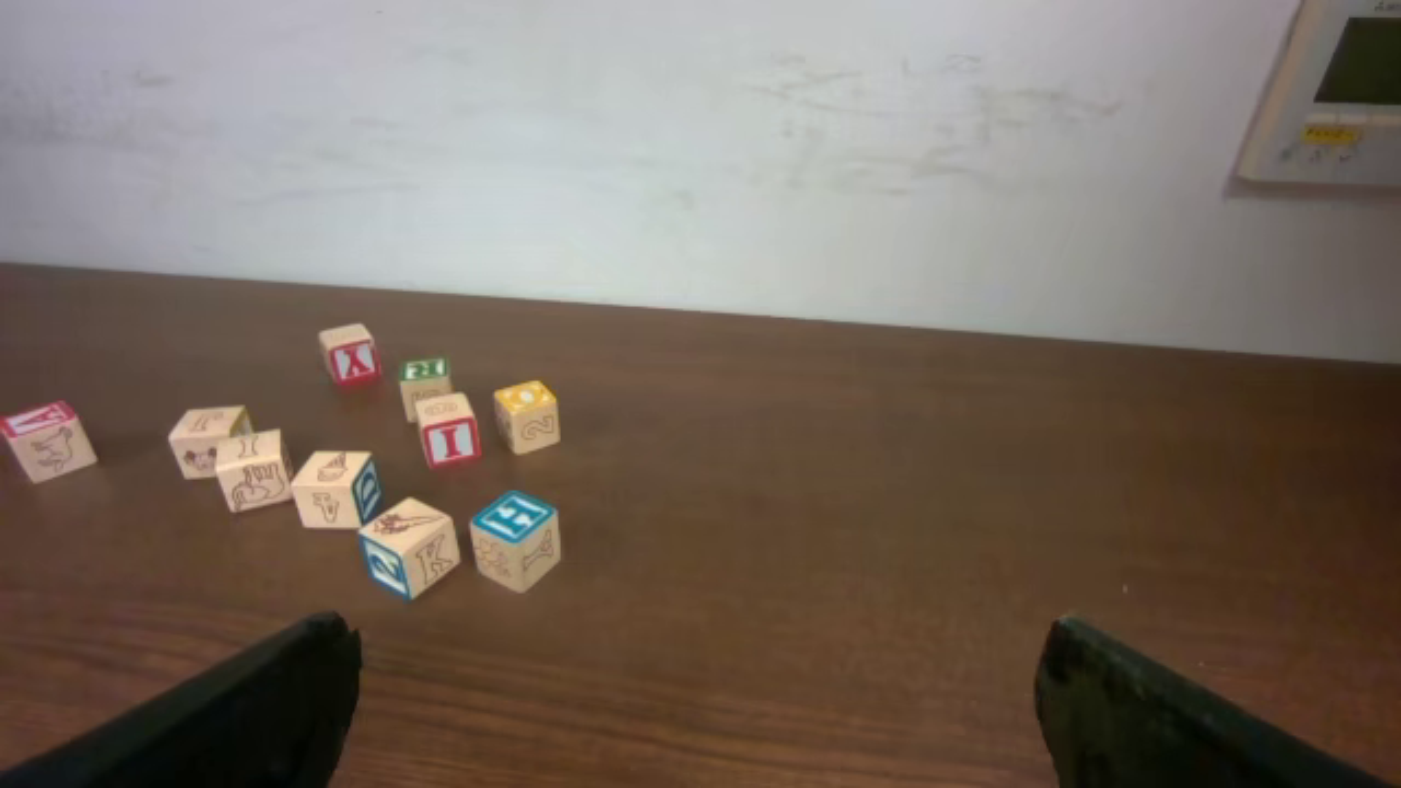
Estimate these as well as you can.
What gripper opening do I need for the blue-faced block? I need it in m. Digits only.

0.046

